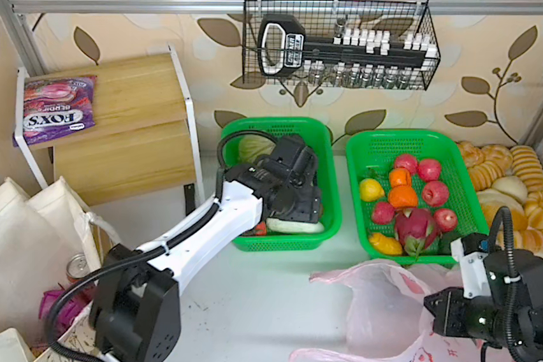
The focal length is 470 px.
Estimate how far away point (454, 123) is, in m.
1.19
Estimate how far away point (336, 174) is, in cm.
106.4
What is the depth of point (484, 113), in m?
1.17
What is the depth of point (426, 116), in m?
1.17
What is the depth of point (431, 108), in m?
1.16
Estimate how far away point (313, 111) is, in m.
1.17
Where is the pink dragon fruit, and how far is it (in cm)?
(415, 228), 96.7 cm
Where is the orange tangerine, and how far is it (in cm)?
(403, 195), 106.2 cm
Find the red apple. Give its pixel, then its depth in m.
(436, 194), 1.068 m
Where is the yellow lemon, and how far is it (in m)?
(370, 190), 1.091 m
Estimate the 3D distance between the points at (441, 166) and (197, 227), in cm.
75.3
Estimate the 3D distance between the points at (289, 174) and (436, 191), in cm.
50.7
